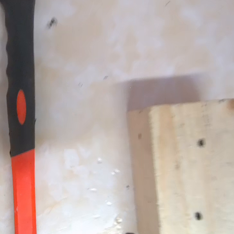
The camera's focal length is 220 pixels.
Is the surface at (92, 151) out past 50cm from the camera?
No.

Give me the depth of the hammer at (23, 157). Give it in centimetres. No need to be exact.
Maybe 16cm.

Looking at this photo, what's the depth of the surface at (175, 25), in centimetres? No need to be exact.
It's about 24cm away.

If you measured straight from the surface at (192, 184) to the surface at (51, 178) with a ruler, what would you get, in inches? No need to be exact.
Roughly 4in.

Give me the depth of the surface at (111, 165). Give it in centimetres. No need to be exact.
About 21cm from the camera.

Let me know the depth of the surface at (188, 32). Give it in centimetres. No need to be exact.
It's about 25cm away.

